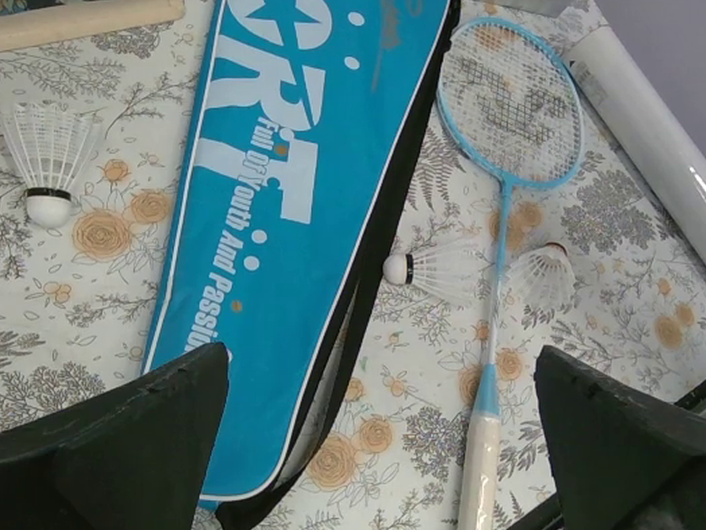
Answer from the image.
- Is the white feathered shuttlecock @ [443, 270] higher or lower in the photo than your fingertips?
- Higher
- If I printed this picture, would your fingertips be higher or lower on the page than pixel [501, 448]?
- Higher
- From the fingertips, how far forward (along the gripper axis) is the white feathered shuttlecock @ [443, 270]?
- ~22.0 cm
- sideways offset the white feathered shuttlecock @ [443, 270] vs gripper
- Right 5.1 cm
